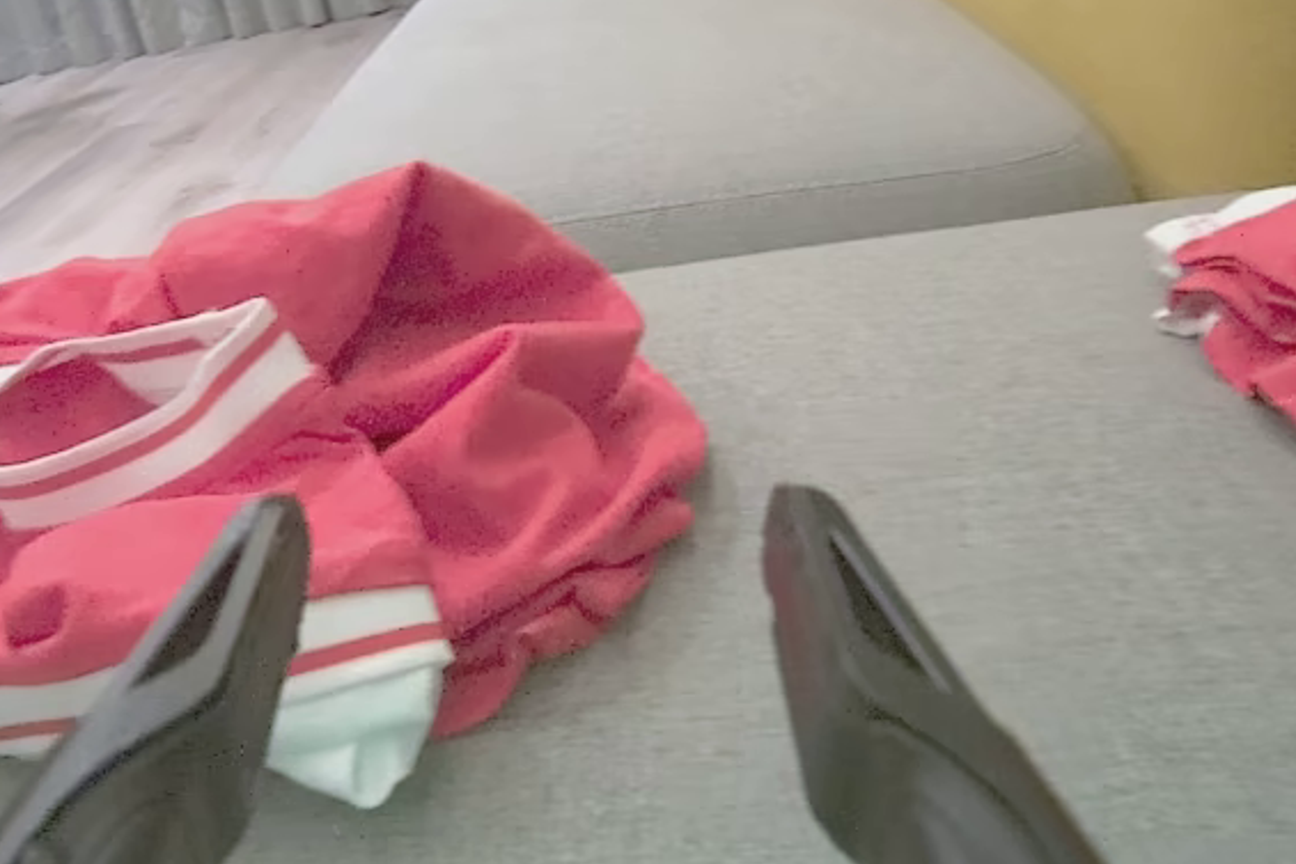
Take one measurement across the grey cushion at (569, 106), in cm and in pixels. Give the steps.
Physical size ≈ 49.3 cm
Edges: (302, 143), (1002, 48)
Size in pixels = √((1002 - 302)² + (143 - 48)²) = 706 px
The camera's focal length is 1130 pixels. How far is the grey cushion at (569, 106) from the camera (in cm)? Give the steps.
Distance = focal length × physical size / size in pixels = 1130 × 49.3 / 706 = 78.9 cm
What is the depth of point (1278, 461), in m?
0.270
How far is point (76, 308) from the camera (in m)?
0.291
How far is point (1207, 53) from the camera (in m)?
0.590
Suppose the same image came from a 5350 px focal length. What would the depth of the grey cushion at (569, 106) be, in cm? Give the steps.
Distance = focal length × physical size / size in pixels = 5350 × 49.3 / 706 = 373.6 cm
